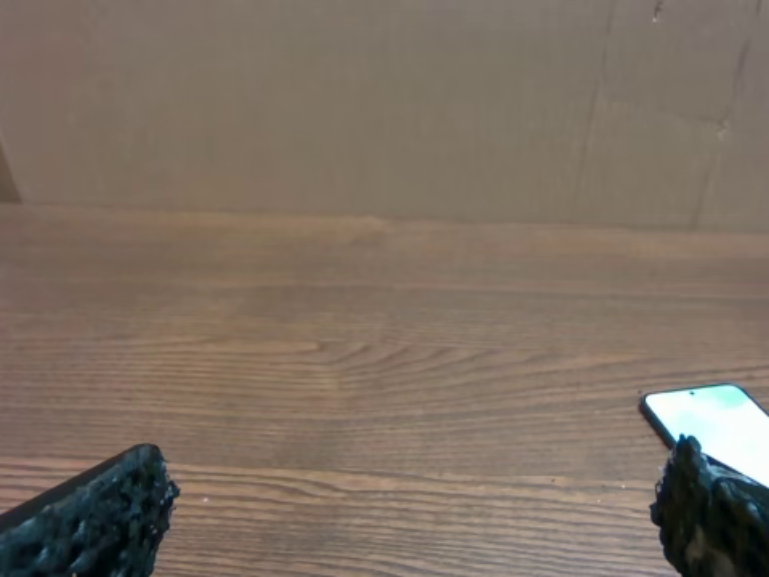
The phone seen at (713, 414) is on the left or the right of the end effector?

With respect to the fingers, the phone seen at (713, 414) is located on the right.

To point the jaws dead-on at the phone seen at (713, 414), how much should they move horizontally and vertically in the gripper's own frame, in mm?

The sideways and vertical offset from the gripper's axis to the phone seen at (713, 414) is 187 mm right and 146 mm down.

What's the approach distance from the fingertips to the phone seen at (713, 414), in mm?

Along where the gripper points, the separation between its tips and the phone seen at (713, 414) is 193 mm.

